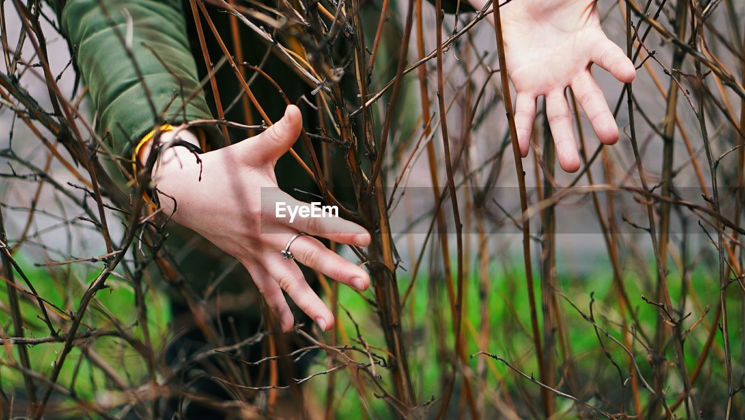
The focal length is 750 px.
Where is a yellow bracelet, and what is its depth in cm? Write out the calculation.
Location: (143, 143)
Opposite edges: (132, 172), (164, 124)
Apparent span = sqrt((164 - 132)**2 + (172 - 124)**2) = 58 px
Physical span ~ 4.6 cm
Depth = focal length * physical span / apparent span = 750 * 4.6 / 58 = 59.5 cm
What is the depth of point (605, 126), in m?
0.583
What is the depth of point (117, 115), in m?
0.645
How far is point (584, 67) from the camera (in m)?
0.621
